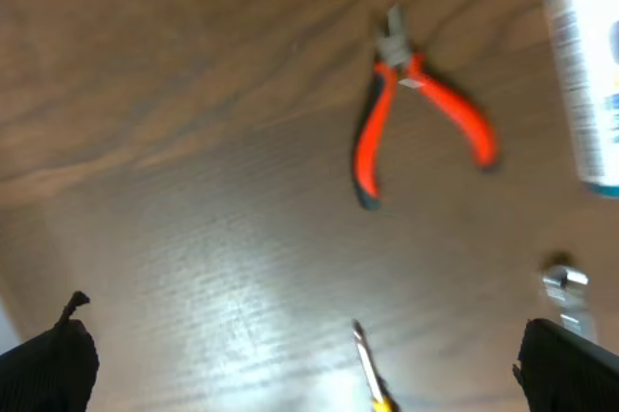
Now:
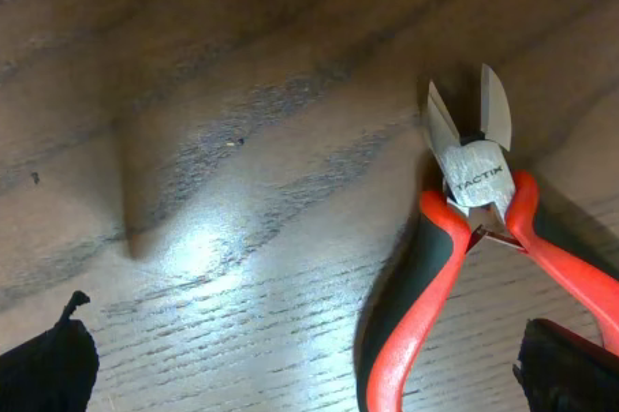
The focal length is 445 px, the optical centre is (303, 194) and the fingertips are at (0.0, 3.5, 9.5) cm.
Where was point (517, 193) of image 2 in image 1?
[414, 55]
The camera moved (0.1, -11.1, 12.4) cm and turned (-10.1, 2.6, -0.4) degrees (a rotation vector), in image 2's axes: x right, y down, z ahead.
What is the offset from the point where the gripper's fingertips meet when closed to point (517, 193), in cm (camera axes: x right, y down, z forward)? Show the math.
In image 1: (414, 55)
Lens distortion: small
Without the rotation = (414, 55) rotated by (10.1, -2.6, 0.4) degrees = (401, -34)
Shift in y = -34 − 193 = -227 px
Pixels from centre = -34 − 194 = -228 px
Depth = (focal length × move down − pixels from centre × move ahead) / shift = (445 × (-11.1) − (-228) × 12.4) / (-227) = (-4939.5 − (-2827.2)) / (-227) = -2112.3 / (-227) = 9.3 cm
Right of the camera = (x − centre x) × depth / focal length = (517 − 303) × 9.3 / 445 = 4.5 cm
Down from the camera = (y − centre y) × depth / focal length = (193 − 194) × 9.3 / 445 = 0.0 cm
Offset = (right, down, depth) − fingertips = (4.5, 0.0, 9.3) − (0.0, 3.5, 9.5) = (4.5, -3.5, -0.2) cm
Would the fingertips close on that exact spot? no
